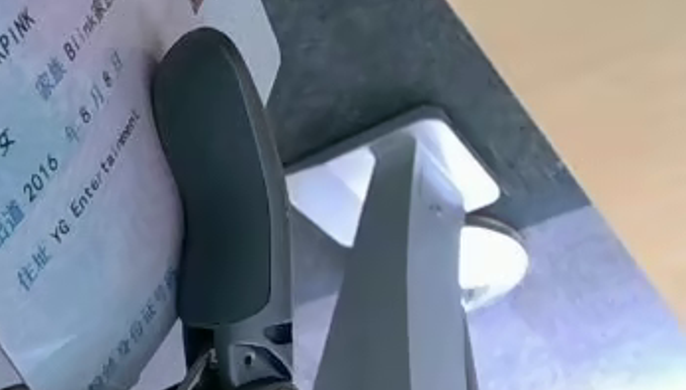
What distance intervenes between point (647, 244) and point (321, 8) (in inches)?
35.28

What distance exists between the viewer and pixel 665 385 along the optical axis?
2424mm

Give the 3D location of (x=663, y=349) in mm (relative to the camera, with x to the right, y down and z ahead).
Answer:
(794, 394, 2251)

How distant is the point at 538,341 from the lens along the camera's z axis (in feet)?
7.08

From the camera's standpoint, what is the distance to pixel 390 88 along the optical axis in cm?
138.8

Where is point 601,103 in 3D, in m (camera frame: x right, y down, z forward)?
(0.094, -0.033, 0.336)

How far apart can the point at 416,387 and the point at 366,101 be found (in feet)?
1.54

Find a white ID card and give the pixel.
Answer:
[56, 157]

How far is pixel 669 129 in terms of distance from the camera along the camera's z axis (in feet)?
1.16

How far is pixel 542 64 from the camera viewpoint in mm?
317

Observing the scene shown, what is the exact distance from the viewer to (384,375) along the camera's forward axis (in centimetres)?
123.6

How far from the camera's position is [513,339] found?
7.006 ft

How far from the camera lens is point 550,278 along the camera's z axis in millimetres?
1909
